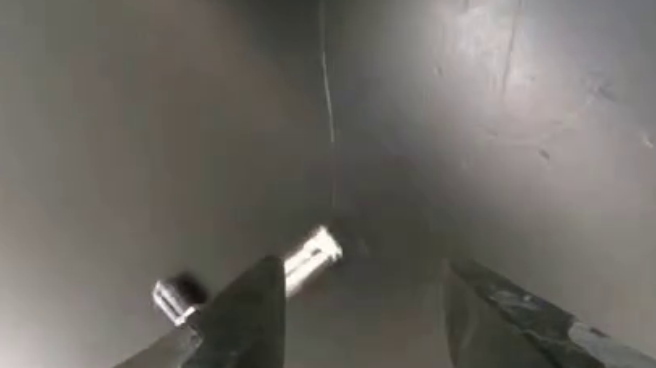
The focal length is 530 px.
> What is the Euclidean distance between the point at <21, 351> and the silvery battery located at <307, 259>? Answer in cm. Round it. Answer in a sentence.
The actual distance between the point at <21, 351> and the silvery battery located at <307, 259> is close to 11 cm.
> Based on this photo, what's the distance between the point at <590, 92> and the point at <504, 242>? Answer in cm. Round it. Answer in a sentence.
The direct distance between the point at <590, 92> and the point at <504, 242> works out to 5 cm.
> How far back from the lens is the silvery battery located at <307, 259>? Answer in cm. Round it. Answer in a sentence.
In this image, the depth of the silvery battery located at <307, 259> is roughly 16 cm.
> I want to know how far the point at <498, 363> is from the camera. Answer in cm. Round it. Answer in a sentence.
The point at <498, 363> lies at roughly 8 cm from the camera.
